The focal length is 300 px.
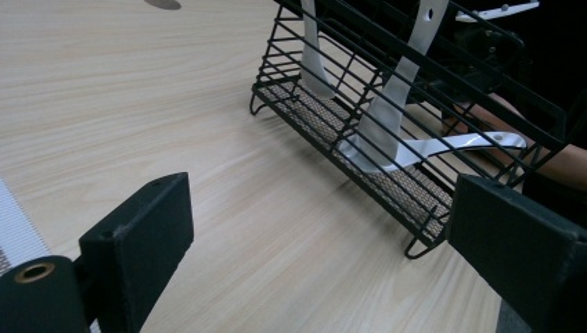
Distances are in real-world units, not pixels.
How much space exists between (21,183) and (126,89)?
0.119 metres

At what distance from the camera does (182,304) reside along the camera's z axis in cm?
15.9

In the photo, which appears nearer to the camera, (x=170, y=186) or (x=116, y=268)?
(x=116, y=268)

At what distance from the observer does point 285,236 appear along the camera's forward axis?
0.213m

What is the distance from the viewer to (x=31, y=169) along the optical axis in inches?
7.20

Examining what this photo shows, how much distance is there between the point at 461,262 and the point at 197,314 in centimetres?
21.6

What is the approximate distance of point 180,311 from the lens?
157 millimetres

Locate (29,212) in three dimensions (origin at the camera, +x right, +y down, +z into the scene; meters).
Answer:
(-0.146, 0.026, 0.165)

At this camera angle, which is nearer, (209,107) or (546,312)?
(546,312)

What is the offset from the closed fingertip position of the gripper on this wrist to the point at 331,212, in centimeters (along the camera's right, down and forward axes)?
(2.1, 3.0, 13.0)

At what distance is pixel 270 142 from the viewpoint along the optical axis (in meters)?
0.281

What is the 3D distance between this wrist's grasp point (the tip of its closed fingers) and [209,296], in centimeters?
10.1

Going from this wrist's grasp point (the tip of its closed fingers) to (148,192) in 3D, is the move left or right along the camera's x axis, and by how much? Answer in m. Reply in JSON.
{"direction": "left", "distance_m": 0.047}

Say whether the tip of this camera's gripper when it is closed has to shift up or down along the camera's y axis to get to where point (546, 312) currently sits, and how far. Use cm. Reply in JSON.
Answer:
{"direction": "down", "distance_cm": 2.3}

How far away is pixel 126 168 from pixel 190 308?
0.350 feet

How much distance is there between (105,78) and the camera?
0.265 m

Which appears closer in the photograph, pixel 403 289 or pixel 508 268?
pixel 508 268

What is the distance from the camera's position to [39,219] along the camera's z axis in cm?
16.4

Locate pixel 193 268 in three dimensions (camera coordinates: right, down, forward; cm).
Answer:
(-5.8, 5.9, 17.5)

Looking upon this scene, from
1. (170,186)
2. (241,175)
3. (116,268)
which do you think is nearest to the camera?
(116,268)

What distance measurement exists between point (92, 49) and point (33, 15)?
0.227 feet

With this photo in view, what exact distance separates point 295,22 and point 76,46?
36.2cm

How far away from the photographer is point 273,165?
0.850 ft

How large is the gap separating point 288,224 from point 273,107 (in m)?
0.106

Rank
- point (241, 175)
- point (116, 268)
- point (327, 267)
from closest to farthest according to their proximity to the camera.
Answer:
1. point (116, 268)
2. point (327, 267)
3. point (241, 175)

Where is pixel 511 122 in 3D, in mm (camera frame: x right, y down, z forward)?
(117, -23, 159)

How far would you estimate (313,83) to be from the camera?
10.51 inches
